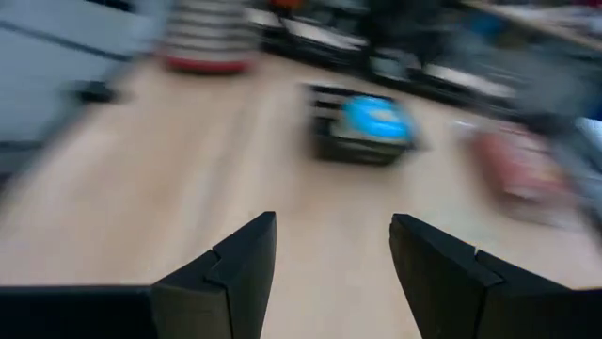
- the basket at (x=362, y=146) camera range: 38.2 cm
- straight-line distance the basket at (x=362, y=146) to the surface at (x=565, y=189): 30.3 cm
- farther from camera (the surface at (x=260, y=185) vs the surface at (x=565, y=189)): the surface at (x=565, y=189)
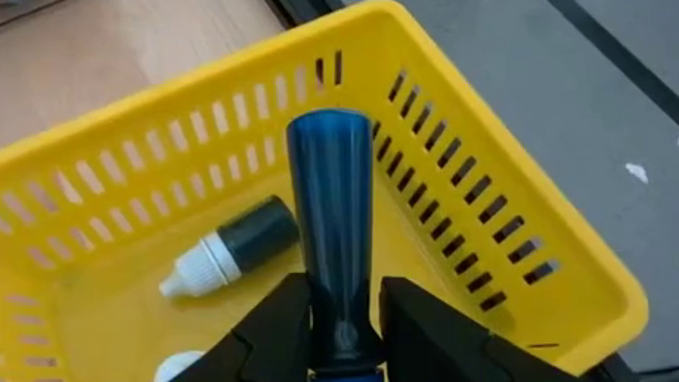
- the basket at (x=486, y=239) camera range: 14.0 cm
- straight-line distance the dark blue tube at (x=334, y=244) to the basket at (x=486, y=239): 6.2 cm
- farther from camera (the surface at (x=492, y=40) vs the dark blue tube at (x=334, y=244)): the surface at (x=492, y=40)
